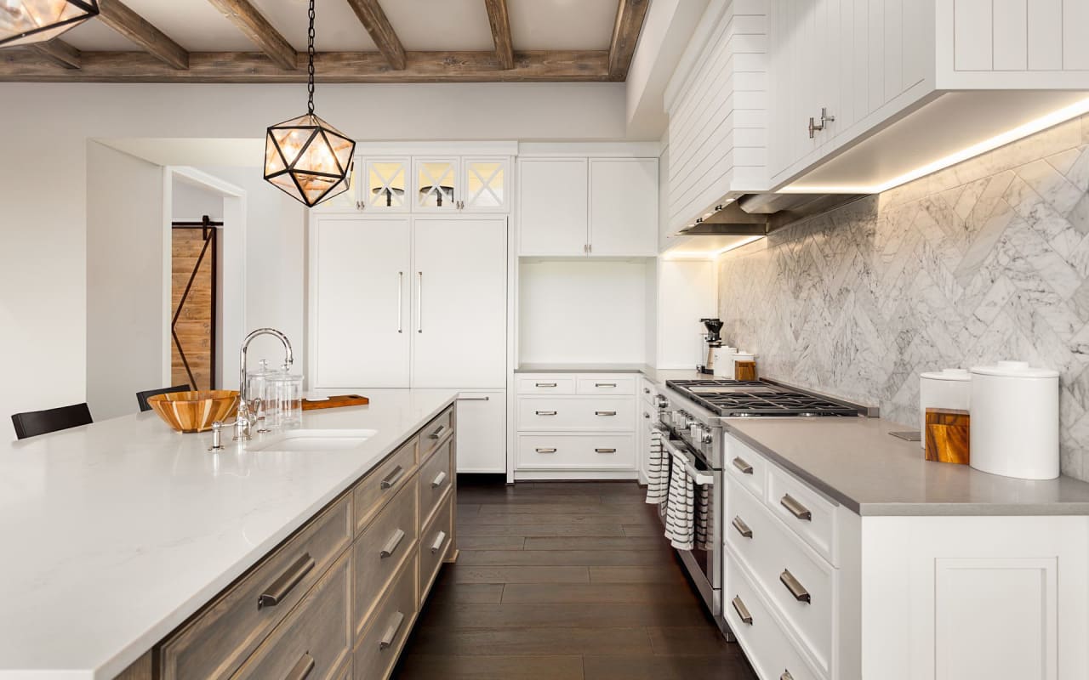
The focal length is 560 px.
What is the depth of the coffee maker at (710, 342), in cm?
385.4
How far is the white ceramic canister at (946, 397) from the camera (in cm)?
148.5
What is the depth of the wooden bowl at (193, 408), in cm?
180.7
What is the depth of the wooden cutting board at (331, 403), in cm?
245.5
